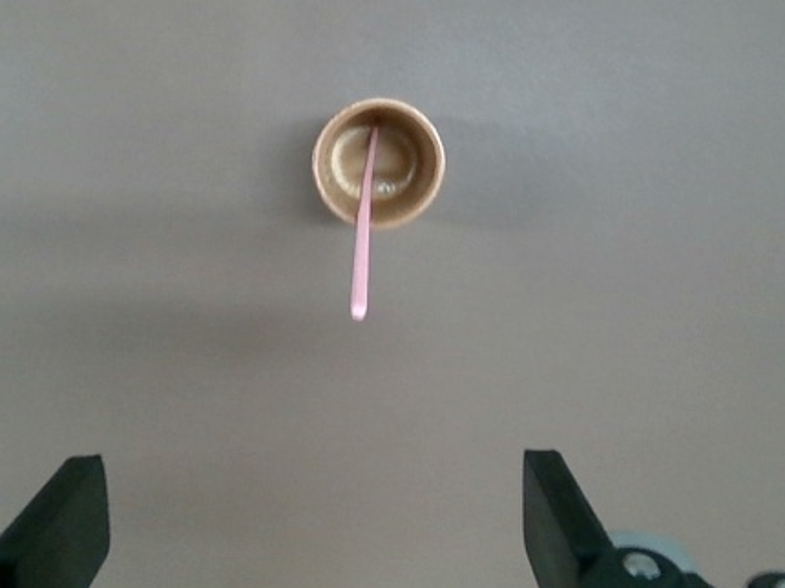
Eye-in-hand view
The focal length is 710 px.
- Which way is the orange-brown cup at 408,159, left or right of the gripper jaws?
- right
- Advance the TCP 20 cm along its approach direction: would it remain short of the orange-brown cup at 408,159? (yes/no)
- yes
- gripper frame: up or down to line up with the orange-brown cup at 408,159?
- up
